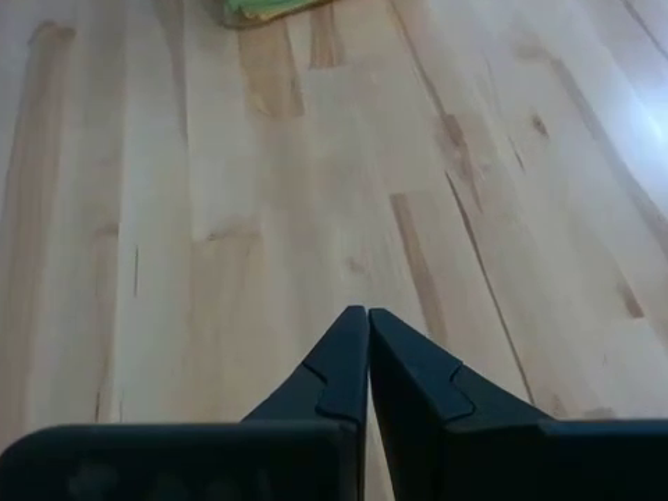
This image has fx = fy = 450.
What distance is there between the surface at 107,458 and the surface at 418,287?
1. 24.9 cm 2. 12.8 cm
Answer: 1
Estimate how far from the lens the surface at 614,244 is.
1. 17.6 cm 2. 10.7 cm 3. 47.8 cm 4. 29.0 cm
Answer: 4
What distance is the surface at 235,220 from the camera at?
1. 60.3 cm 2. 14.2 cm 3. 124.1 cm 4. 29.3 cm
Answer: 4
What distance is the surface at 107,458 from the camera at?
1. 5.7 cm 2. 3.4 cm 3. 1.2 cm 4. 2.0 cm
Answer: 2
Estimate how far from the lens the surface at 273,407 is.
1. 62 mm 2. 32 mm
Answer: 1
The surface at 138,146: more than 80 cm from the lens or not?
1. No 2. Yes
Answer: 1
